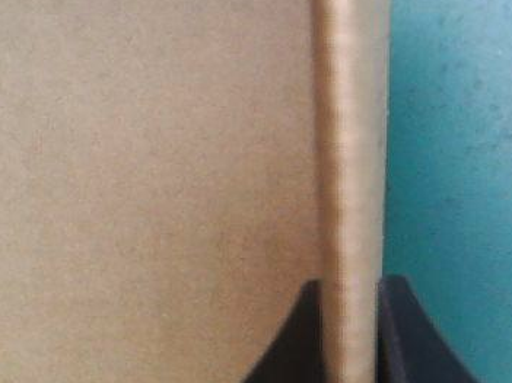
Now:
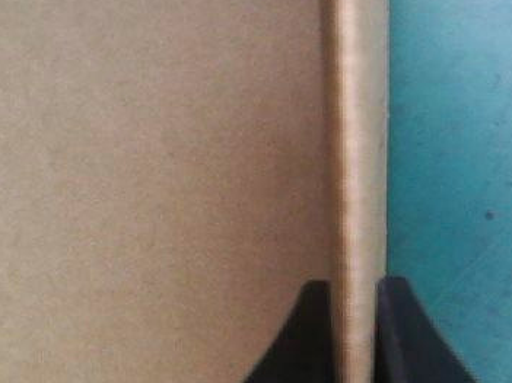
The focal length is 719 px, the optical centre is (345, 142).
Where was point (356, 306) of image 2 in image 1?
moved
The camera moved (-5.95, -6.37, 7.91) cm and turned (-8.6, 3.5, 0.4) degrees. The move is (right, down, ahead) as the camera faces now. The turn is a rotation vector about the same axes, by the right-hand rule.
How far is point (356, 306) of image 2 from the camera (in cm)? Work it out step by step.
Same point in image 1: it moved, so can't triangulate
Depth by eye ~ 9.6 cm
